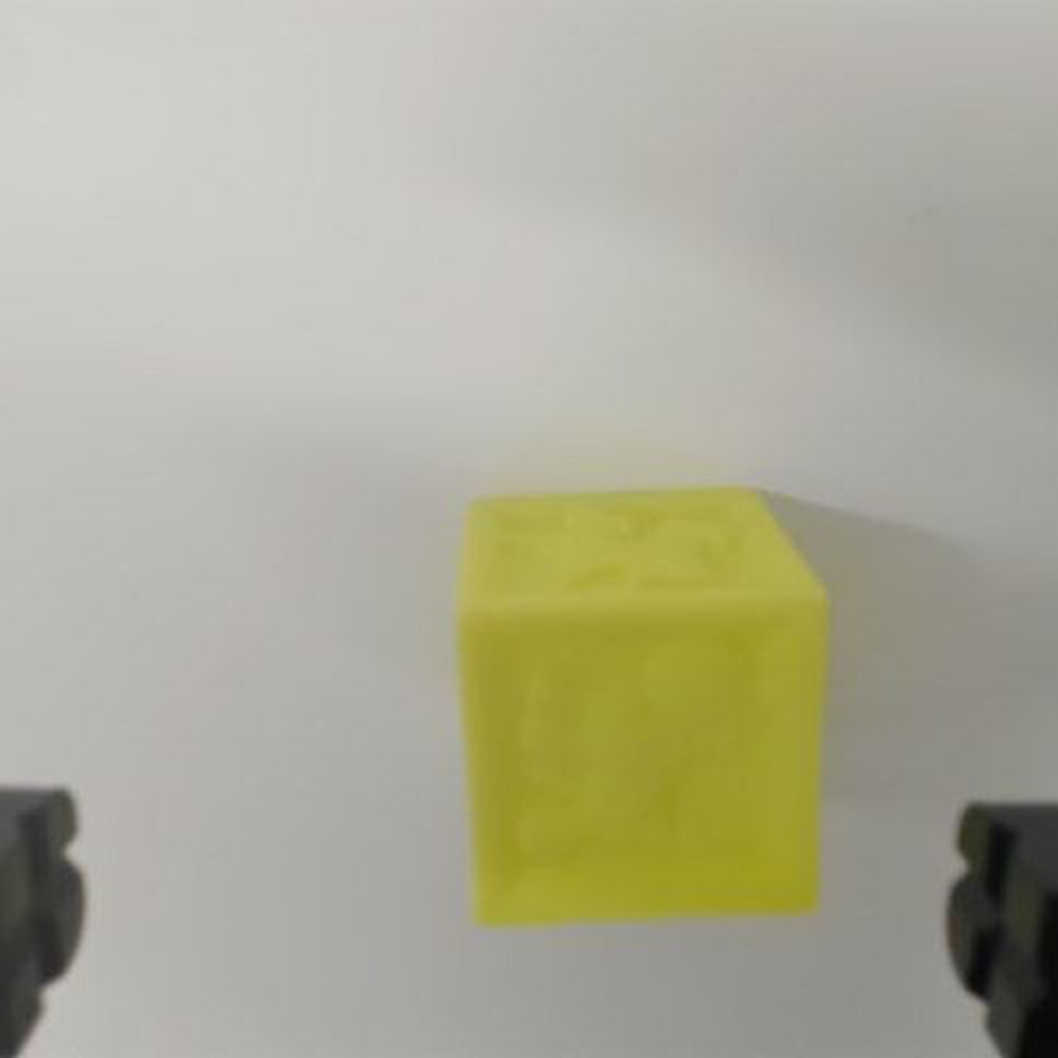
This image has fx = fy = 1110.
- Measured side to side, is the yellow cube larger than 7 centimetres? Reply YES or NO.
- NO
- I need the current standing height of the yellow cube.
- 4.7 centimetres
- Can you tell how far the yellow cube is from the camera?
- 16.9 centimetres
